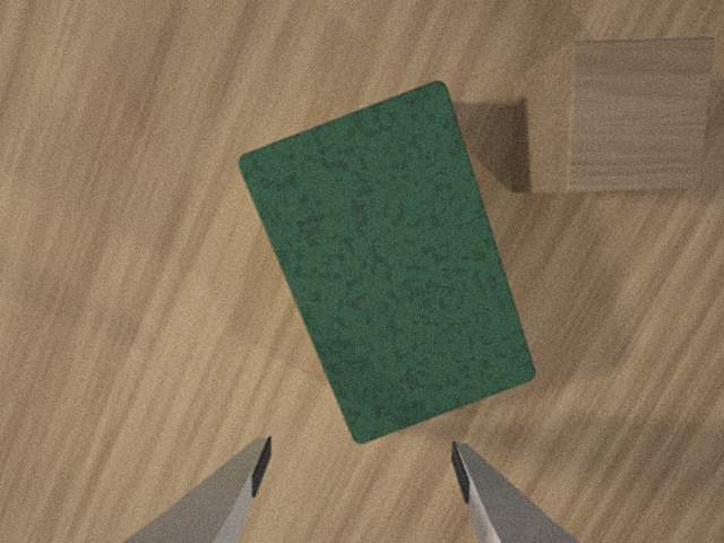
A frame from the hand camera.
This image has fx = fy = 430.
**Question:** Range to the sponge @ (391, 261)? No need to be exact.
**Answer:** 15cm

**Question:** How far is the cube @ (612, 117) from where the picture was taken? No need to be exact.
**Answer:** 13cm

**Question:** Distance, the spot at pixel (249, 205) to the cube @ (612, 117)? No need to be exact.
**Answer:** 13cm

**Question:** What's the camera depth reading for the spot at pixel (410, 364)? No need to be exact.
**Answer:** 16cm

